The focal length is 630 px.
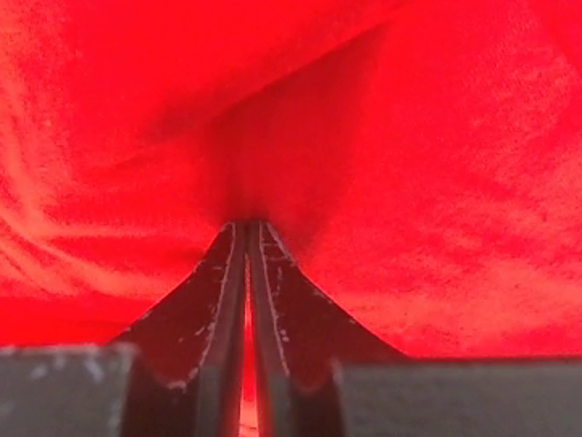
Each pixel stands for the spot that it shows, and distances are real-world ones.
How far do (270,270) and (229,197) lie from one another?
2.9 cm

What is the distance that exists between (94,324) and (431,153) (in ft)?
0.318

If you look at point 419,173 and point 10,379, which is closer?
point 10,379

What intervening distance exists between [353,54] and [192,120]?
3.3 centimetres

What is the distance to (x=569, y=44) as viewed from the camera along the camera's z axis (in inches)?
4.32

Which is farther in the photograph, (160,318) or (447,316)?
(447,316)

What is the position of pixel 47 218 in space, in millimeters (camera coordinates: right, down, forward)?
(-53, 0, 133)

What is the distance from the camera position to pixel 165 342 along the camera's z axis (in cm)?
8.0

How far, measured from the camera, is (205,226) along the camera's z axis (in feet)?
0.458

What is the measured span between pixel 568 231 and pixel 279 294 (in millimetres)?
71

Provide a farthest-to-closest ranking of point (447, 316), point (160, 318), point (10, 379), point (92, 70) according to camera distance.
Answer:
point (447, 316), point (92, 70), point (160, 318), point (10, 379)

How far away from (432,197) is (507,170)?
0.015m

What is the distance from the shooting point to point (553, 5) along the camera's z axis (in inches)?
4.16

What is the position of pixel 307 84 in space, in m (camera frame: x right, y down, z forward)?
(0.003, -0.025, 0.117)

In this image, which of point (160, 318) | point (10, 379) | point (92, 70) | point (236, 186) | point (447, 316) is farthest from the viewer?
point (447, 316)

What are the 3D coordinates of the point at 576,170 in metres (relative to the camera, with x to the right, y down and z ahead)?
(0.056, -0.010, 0.126)

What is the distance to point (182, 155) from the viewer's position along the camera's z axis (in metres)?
0.127

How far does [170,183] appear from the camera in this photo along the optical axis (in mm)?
131

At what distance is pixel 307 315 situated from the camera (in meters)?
0.092

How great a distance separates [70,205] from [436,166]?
76 mm

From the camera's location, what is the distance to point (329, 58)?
113 millimetres

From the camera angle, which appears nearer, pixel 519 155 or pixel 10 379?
pixel 10 379

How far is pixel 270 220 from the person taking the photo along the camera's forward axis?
0.457ft
